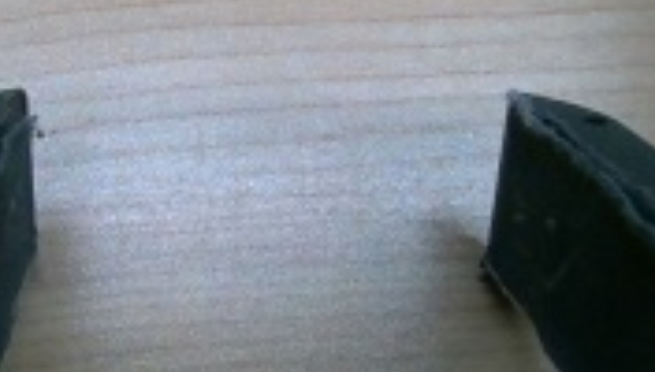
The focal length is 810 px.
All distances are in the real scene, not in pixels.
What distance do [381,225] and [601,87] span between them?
4.2 centimetres

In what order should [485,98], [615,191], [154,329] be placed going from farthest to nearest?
[485,98] > [154,329] > [615,191]

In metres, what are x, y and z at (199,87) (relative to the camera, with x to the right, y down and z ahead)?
(-0.019, -0.015, 0.119)

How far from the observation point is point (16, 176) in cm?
8.1

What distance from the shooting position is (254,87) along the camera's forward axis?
120 mm

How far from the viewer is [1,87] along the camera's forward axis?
0.113m

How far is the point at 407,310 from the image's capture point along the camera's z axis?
0.110 metres

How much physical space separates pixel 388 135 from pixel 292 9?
0.085 ft

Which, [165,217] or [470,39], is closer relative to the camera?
[165,217]

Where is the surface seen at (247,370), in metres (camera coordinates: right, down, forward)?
(-0.010, 0.023, 0.103)

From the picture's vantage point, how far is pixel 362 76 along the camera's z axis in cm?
12.4

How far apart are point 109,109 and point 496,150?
0.056 meters

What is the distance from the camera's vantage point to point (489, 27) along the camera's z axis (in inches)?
5.17

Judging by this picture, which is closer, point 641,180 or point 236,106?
point 641,180

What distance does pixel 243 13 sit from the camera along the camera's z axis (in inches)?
4.94

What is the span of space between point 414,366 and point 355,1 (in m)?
0.057

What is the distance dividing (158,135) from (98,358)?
3.2 cm

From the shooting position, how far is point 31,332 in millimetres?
100

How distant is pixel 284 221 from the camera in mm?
112

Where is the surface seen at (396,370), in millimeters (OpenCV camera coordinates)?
(8, 23, 107)

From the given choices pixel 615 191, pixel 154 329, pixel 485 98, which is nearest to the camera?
pixel 615 191

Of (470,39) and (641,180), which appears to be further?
(470,39)
